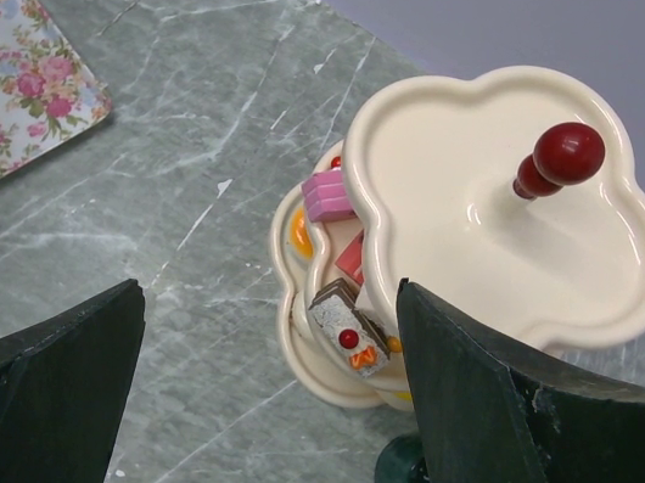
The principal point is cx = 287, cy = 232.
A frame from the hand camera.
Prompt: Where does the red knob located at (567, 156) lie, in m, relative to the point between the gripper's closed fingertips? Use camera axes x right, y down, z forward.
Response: [0.134, -0.053, 0.068]

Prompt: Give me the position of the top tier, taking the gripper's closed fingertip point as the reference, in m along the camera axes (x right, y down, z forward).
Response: [0.167, 0.004, 0.129]

